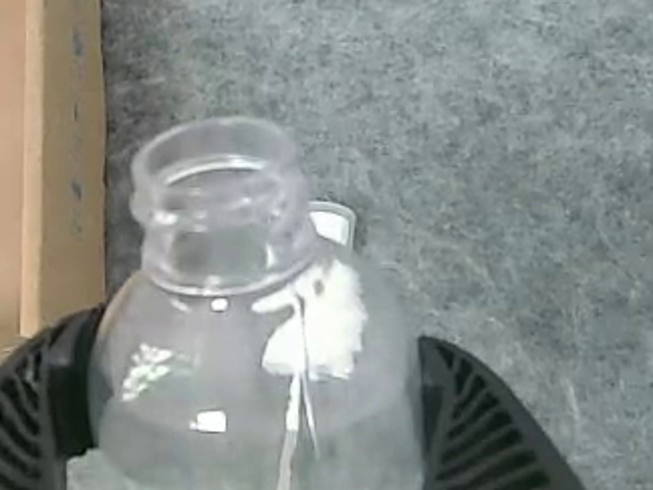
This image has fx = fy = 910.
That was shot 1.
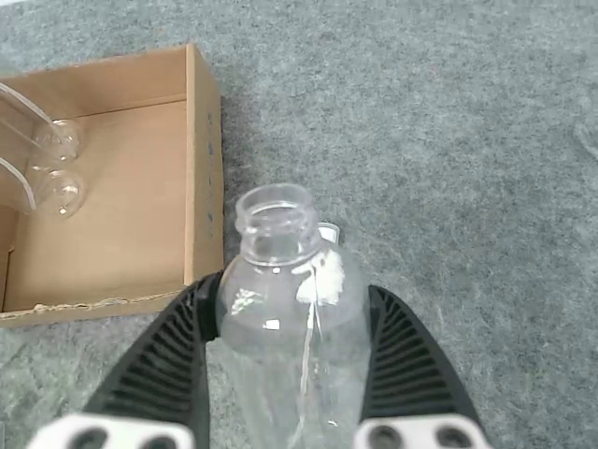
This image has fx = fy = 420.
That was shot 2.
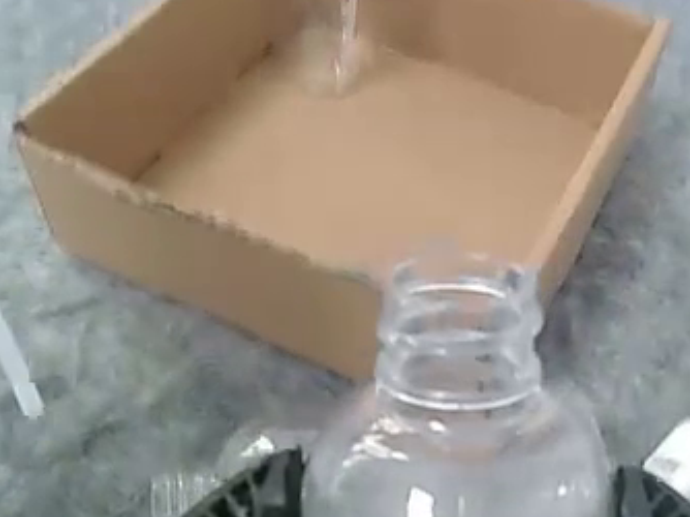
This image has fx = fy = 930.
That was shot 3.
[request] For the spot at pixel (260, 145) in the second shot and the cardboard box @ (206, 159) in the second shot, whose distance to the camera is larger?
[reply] Between the spot at pixel (260, 145) in the second shot and the cardboard box @ (206, 159) in the second shot, the one lying at greater depth is the spot at pixel (260, 145) in the second shot.
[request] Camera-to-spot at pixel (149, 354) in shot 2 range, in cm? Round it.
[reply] In camera coordinates, the spot at pixel (149, 354) in shot 2 has a depth of 10 centimetres.
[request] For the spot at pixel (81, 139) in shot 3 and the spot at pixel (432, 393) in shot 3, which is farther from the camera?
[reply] From the camera's viewpoint, the farther of the spot at pixel (81, 139) in shot 3 and the spot at pixel (432, 393) in shot 3 is the spot at pixel (81, 139) in shot 3.
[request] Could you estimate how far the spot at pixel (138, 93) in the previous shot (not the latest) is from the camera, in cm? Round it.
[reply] The spot at pixel (138, 93) in the previous shot (not the latest) is at a depth of 32 centimetres.
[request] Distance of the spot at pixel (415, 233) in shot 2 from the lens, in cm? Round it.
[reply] The camera's distance to the spot at pixel (415, 233) in shot 2 comes out to 27 centimetres.
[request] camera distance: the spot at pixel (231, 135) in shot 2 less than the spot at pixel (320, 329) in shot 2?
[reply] No.
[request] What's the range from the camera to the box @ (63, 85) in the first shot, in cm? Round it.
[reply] The scene depth at the box @ (63, 85) in the first shot is 25 centimetres.
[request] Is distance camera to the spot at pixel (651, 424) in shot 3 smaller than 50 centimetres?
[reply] Yes.
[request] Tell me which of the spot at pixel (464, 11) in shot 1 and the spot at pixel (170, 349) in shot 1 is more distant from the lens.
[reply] Between the spot at pixel (464, 11) in shot 1 and the spot at pixel (170, 349) in shot 1, the one lying at greater depth is the spot at pixel (464, 11) in shot 1.
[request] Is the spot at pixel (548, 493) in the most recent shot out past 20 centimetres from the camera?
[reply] No.
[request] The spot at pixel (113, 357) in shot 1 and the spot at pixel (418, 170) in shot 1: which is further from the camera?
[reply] Seen from the camera, of the spot at pixel (113, 357) in shot 1 and the spot at pixel (418, 170) in shot 1 the further one is the spot at pixel (418, 170) in shot 1.
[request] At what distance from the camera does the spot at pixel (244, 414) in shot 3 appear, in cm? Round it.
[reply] Along the camera's viewing axis, the spot at pixel (244, 414) in shot 3 is 29 centimetres out.
